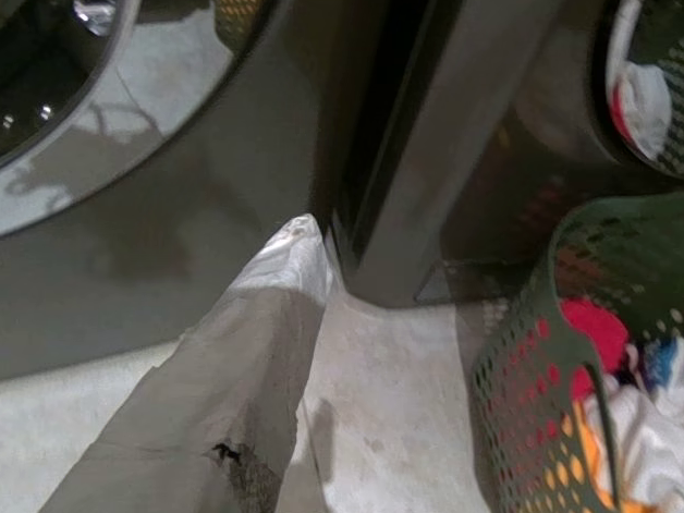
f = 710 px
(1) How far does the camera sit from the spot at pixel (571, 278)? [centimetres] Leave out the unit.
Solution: 70.2
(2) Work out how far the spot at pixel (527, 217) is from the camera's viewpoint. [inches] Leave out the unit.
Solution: 25.1
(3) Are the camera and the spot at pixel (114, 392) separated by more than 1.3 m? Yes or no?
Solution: No
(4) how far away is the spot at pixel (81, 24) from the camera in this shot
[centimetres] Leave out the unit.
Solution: 35.8
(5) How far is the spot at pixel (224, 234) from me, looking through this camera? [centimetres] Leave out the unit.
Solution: 59.0
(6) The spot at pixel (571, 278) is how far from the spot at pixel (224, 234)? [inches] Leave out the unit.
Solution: 13.5
